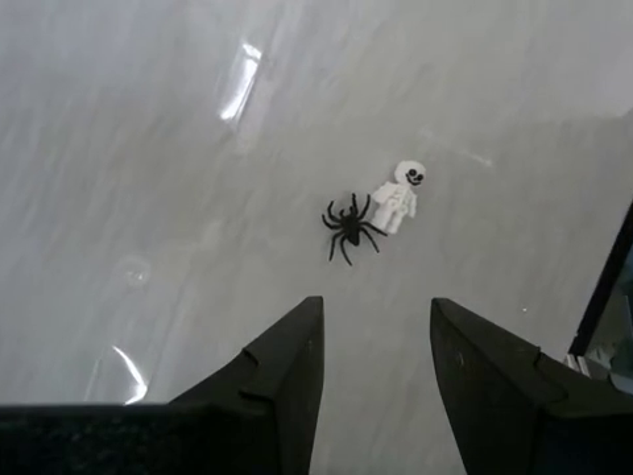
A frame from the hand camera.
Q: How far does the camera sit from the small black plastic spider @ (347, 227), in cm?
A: about 19.7 cm
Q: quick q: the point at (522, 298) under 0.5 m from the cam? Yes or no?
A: yes
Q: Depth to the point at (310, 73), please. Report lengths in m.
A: about 0.176 m
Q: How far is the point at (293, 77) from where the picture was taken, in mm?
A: about 174 mm
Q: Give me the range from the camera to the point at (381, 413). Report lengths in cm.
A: about 23.5 cm
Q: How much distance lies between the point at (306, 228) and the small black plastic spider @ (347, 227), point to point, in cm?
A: about 1.9 cm
